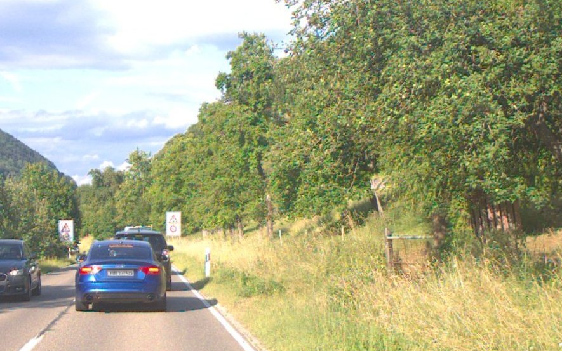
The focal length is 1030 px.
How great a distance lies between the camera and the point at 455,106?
12.7 metres

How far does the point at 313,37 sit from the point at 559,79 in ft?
13.1

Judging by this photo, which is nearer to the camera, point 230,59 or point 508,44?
point 508,44

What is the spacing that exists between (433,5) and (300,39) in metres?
2.67

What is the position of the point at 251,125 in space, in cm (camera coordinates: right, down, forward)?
(-140, -221, 4842)

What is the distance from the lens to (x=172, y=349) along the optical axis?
44.5ft

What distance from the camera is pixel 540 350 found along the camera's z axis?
9.40m

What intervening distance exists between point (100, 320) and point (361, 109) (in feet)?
22.1

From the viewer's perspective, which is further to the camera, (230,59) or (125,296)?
(230,59)

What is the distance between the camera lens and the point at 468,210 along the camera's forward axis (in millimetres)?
30156

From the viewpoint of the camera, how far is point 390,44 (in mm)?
14267

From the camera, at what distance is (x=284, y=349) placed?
13116mm

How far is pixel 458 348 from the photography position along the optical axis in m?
10.5

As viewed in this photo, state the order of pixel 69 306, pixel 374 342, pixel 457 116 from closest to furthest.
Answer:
1. pixel 374 342
2. pixel 457 116
3. pixel 69 306

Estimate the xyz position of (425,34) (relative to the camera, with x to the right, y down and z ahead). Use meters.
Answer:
(1.85, -1.72, 13.56)

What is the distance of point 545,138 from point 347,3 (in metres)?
3.63

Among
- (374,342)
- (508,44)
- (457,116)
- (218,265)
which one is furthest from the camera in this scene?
(218,265)

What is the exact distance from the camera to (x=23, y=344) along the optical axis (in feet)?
46.0

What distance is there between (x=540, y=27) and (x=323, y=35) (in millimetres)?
3430

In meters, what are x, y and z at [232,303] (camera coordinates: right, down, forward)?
(-1.07, 2.66, 22.37)

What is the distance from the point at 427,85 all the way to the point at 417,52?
1.48 metres

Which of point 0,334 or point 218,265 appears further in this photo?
point 218,265

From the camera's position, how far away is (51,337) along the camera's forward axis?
14890mm
